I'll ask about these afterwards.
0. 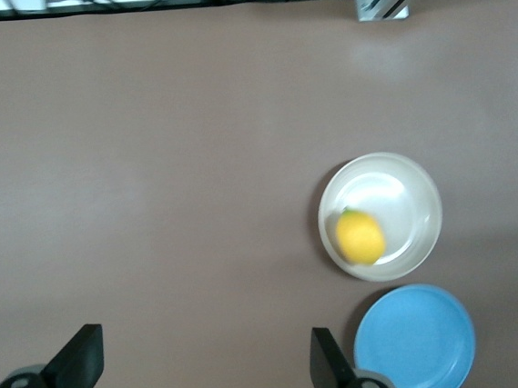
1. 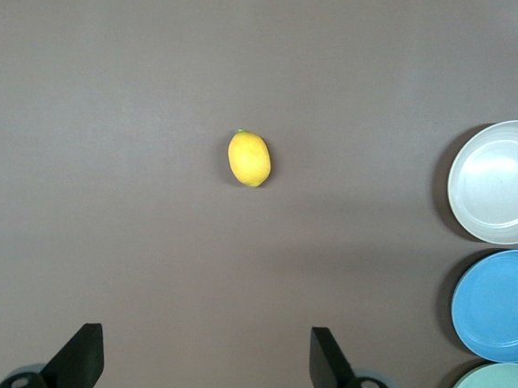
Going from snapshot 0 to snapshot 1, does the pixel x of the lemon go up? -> No
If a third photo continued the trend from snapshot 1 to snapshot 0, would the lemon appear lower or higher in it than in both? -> Lower
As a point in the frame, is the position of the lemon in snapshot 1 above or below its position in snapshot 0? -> Above
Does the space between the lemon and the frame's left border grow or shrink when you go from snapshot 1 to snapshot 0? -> Grow
